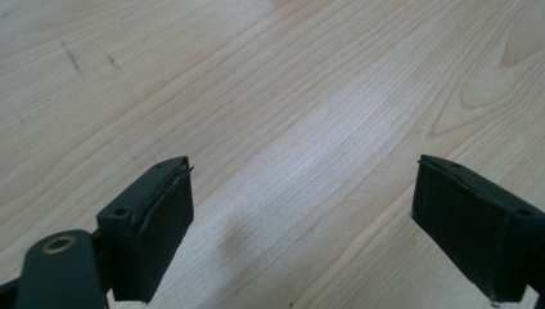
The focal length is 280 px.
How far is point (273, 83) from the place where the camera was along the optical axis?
170 mm

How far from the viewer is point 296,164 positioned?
149mm

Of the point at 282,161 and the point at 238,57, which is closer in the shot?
the point at 282,161

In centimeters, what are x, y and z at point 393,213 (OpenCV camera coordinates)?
(6.1, 2.9, 13.7)

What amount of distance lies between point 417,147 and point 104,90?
0.19 meters

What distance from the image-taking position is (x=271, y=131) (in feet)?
0.52

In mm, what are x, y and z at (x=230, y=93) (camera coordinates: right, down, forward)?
(-25, -37, 169)

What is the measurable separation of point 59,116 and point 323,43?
17.0cm

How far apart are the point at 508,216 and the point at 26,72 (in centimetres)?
25.1

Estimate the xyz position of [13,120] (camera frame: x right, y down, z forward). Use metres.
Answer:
(-0.157, -0.020, 0.168)

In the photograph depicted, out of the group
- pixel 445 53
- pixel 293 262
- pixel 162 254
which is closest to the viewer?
pixel 162 254

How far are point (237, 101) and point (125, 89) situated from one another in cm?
7.2

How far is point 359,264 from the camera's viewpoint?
12.9cm

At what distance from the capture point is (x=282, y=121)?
160 millimetres

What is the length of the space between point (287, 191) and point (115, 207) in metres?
0.09

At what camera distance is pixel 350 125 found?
0.16 m

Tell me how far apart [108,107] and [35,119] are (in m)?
0.04

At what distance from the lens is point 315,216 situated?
0.14m

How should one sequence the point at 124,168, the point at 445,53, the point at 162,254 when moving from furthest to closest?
the point at 445,53, the point at 124,168, the point at 162,254

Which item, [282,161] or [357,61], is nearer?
[282,161]

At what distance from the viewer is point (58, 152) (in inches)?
6.22

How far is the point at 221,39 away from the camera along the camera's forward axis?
18.5cm

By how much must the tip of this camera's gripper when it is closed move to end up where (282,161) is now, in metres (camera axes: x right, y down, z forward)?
(-0.005, -0.003, 0.038)

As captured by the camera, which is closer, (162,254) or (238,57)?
(162,254)

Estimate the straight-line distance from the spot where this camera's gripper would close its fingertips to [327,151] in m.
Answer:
0.04

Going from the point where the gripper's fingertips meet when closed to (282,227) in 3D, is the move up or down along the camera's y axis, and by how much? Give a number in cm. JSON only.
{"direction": "down", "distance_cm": 2.9}

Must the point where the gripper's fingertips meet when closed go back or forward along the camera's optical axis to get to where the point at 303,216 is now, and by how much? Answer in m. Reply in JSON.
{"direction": "forward", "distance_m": 0.026}
